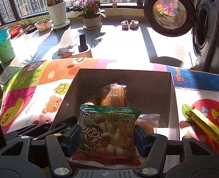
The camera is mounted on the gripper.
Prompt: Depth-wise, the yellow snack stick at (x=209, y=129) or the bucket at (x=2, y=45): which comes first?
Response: The yellow snack stick.

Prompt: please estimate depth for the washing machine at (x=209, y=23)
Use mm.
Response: Depth: 770 millimeters.

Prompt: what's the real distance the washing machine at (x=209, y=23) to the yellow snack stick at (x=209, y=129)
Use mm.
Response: 900 millimeters

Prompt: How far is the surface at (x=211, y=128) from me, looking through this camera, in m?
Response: Approximately 0.223 meters.

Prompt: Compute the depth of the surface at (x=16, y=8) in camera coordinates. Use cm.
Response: Its depth is about 248.7 centimeters.

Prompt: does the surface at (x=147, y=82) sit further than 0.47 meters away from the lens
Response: no

